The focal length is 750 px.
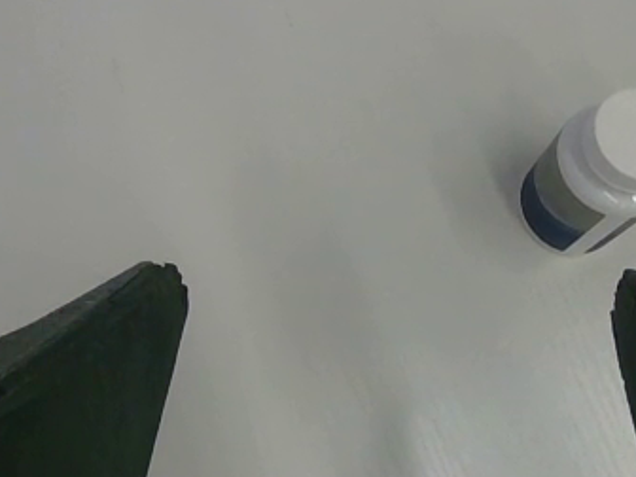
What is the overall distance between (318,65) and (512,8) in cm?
10.8

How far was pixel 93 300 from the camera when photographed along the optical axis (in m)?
0.13

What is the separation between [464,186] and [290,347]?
0.11 m

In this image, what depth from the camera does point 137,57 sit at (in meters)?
0.36

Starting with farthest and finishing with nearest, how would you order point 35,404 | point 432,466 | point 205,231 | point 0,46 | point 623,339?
point 0,46
point 205,231
point 432,466
point 623,339
point 35,404

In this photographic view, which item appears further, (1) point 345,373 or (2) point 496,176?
(2) point 496,176

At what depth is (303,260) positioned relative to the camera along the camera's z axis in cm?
33.7

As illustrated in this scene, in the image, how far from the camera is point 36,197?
34.3cm

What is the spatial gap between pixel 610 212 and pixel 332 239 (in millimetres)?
123

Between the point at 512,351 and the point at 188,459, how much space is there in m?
0.14

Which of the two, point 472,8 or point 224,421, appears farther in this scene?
point 472,8

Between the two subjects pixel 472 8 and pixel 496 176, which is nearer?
pixel 496 176

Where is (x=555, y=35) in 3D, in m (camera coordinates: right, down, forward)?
(0.124, -0.107, 0.373)

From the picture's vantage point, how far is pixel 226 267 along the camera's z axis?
0.34 metres

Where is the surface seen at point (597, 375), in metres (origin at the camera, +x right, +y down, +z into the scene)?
(0.125, 0.062, 0.324)

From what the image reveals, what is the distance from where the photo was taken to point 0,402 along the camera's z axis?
3.48 inches

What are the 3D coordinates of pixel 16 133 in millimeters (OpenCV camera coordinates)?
(-135, -48, 351)

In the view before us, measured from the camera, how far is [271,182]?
0.35 meters

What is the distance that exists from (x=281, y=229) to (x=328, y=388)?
2.89 inches

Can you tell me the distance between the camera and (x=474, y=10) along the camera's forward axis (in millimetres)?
376

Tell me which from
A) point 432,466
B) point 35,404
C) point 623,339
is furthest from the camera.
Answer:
point 432,466

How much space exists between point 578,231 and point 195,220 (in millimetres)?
168

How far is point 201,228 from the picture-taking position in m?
0.34
